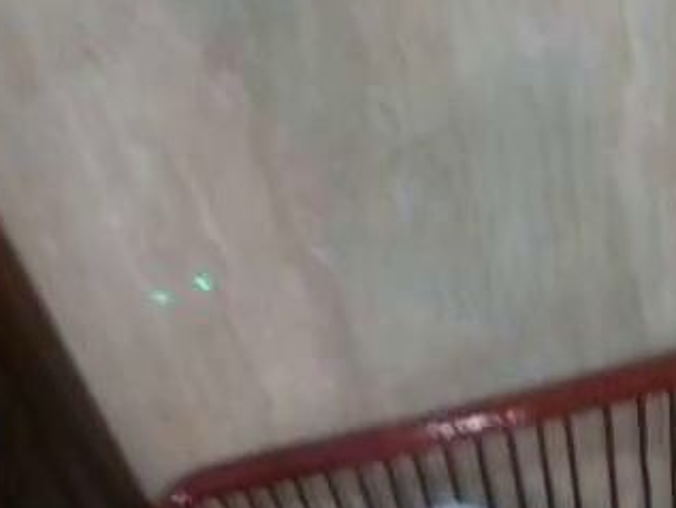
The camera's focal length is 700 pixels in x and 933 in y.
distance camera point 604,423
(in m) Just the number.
0.377
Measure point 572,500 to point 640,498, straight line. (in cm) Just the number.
3.9
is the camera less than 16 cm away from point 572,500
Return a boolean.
False
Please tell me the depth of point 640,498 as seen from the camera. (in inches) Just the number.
15.6
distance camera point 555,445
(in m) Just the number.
0.382
